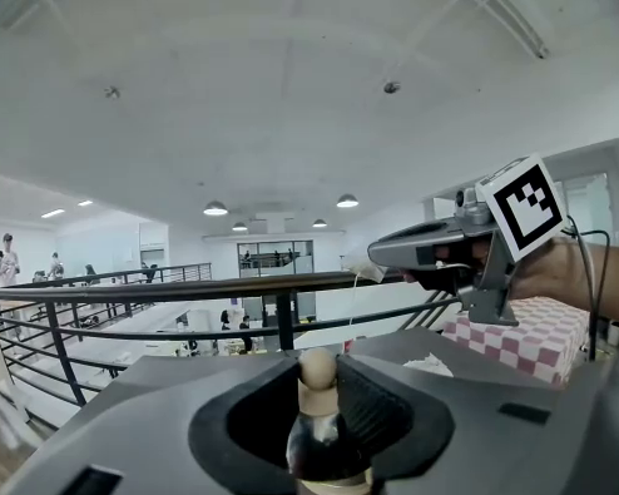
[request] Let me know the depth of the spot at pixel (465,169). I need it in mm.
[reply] About 2469 millimeters.
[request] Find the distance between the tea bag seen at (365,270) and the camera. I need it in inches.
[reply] About 8.5 inches.
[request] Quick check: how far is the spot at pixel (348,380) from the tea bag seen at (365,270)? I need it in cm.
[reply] About 14.5 centimeters.
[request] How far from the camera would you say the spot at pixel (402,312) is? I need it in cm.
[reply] About 89.4 centimeters.
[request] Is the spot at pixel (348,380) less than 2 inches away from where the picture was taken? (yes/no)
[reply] No.
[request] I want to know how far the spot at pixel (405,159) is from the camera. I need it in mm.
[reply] About 3660 millimeters.
